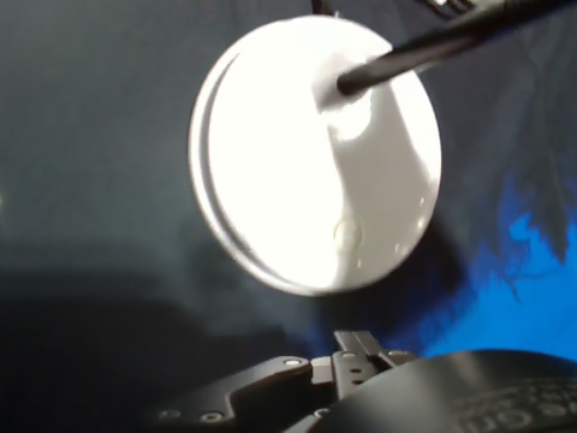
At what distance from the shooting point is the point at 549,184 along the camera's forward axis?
392 mm

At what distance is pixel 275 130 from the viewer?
0.824ft

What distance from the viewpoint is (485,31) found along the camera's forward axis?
189mm

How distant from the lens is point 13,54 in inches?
8.63

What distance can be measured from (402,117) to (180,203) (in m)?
0.124

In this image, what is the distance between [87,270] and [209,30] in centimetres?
12.7

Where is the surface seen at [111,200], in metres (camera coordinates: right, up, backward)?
(-0.079, 0.007, -0.238)

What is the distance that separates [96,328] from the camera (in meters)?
0.234

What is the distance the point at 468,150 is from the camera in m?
0.352

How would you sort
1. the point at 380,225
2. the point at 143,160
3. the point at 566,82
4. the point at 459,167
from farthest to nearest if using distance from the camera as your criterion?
the point at 566,82 → the point at 459,167 → the point at 380,225 → the point at 143,160

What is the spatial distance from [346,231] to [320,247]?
0.016 m

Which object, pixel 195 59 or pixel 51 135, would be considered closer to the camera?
pixel 51 135

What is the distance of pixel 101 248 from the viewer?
23.5cm

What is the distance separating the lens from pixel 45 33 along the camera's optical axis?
0.740ft

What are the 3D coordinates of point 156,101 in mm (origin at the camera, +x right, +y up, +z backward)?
(-61, 53, -249)

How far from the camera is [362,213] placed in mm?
273

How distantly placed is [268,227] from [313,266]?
1.19 inches

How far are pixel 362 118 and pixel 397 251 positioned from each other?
2.86 inches

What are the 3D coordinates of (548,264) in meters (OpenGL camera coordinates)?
(0.181, -0.033, -0.390)

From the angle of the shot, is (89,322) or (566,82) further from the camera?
(566,82)

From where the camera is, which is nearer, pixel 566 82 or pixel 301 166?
pixel 301 166

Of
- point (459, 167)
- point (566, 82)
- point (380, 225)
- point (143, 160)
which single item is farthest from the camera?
point (566, 82)

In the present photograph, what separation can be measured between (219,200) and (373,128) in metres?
0.089
